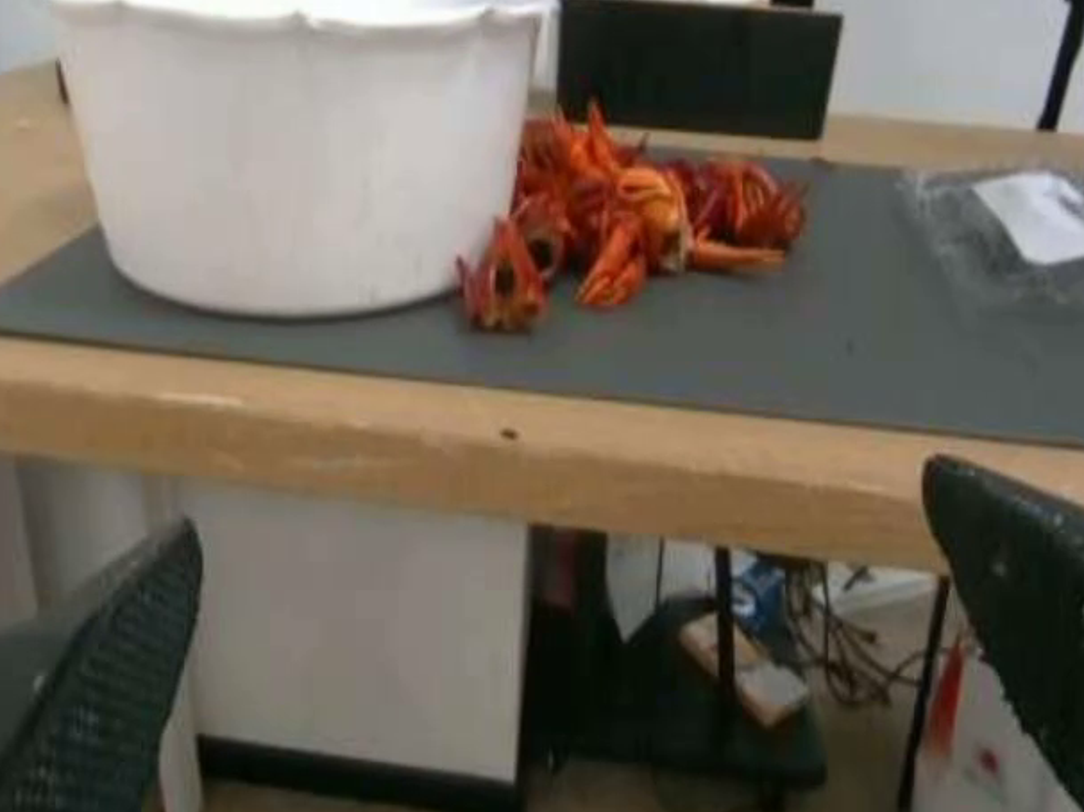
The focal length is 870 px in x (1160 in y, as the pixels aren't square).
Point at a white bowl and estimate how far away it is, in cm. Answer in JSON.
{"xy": [303, 131], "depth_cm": 31.1}
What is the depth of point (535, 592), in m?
1.345
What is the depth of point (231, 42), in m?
0.296
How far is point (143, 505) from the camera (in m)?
1.086
